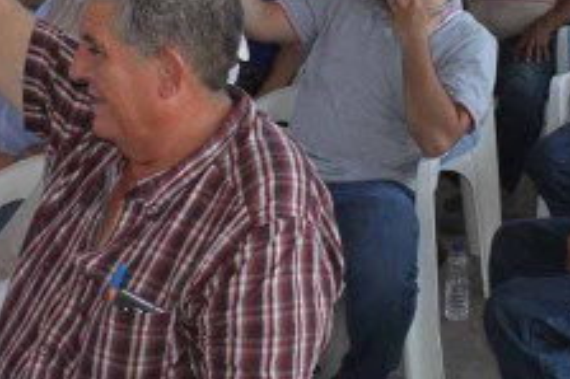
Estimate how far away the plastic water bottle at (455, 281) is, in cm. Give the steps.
Edges: (457, 247), (456, 322)
Actual size ≈ 21.3 cm
Apparent size = sqrt((457 - 456)^2 + (322 - 247)^2) = 75 px
Focal length ≈ 1380 px
Distance = focal length * actual size / apparent size = 1380 * 21.3 / 75 = 391.9 cm
